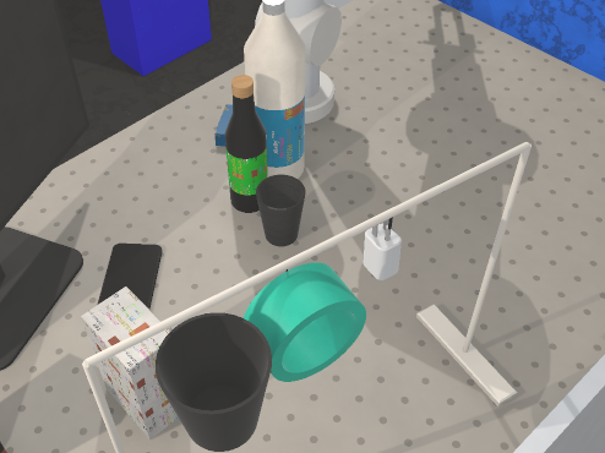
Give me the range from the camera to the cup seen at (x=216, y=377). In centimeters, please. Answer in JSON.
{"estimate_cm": 67}
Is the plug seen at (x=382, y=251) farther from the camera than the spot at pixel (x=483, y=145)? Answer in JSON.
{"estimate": false}
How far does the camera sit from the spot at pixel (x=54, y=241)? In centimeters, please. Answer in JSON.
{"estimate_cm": 114}
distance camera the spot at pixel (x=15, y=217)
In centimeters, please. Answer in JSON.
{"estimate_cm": 117}
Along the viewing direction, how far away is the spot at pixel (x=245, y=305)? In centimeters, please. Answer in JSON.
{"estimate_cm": 107}
